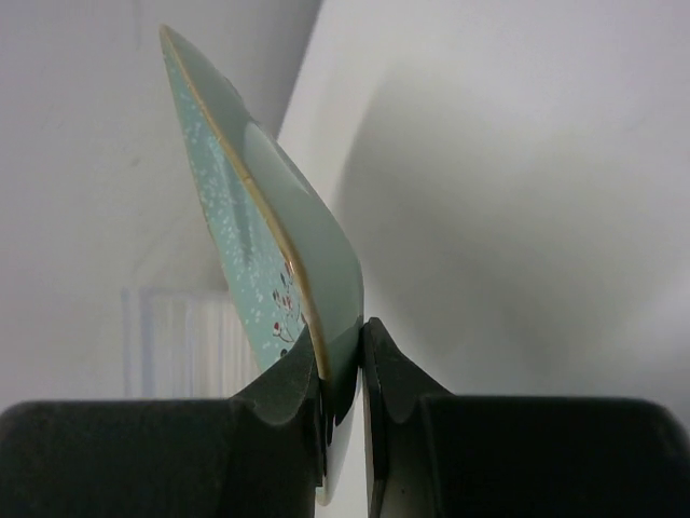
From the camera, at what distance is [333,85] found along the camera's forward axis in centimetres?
35.3

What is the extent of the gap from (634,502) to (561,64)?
195mm

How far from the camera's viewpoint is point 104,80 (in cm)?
40.9

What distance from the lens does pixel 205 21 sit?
404 millimetres

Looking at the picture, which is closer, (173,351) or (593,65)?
(593,65)

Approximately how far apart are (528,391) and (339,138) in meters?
0.24

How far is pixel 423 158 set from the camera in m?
0.26

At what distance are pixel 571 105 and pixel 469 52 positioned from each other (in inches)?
2.83

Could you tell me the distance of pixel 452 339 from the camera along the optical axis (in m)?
0.24

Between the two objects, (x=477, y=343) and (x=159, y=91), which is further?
(x=159, y=91)

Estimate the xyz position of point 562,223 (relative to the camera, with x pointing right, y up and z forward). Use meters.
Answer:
(0.091, 0.016, 0.181)

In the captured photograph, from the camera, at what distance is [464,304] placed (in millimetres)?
229

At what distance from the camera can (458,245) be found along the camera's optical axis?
232mm

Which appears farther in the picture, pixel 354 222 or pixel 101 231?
pixel 101 231

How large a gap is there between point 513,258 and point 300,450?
0.17 metres

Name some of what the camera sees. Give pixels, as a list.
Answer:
- mint-green plate (270, 237)

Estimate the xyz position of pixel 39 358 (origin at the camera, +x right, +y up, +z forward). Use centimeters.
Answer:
(-47.7, -14.9, 64.3)

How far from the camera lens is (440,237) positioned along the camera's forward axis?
243 mm
